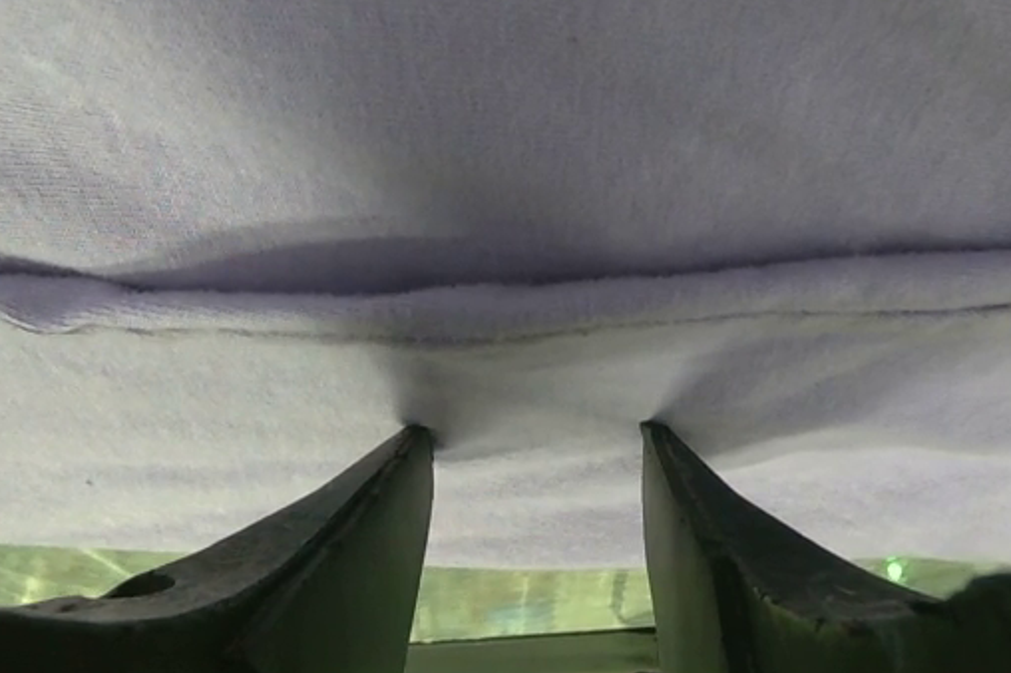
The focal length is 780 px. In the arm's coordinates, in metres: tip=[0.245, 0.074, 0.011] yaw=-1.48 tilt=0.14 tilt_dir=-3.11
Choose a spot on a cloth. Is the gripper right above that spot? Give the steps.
Cloth: pixel (789, 164)
Where the gripper would land: (535, 440)
Error right in the image ≈ 0.032 m
Error up in the image ≈ 0.070 m
Image right, in the arm's axes = (cos(yaw), sin(yaw)) = (cos(-1.48), sin(-1.48)) = (0.091, -0.996)
Image up, in the arm's axes = (-sin(yaw), cos(yaw)) = (0.996, 0.091)
Move = error right · image right + error up · image up = 0.032 · (0.091, -0.996) + 0.070 · (0.996, 0.091) = (0.073, -0.026) m
Goal = tip + move = (0.245, 0.074) + (0.073, -0.026) = (0.318, 0.048) m
Distance to move = √(0.073² + (-0.026)²) = 0.077 m
Lined up (within 0.02 m)? 0.077 ≥ 0.02, so no
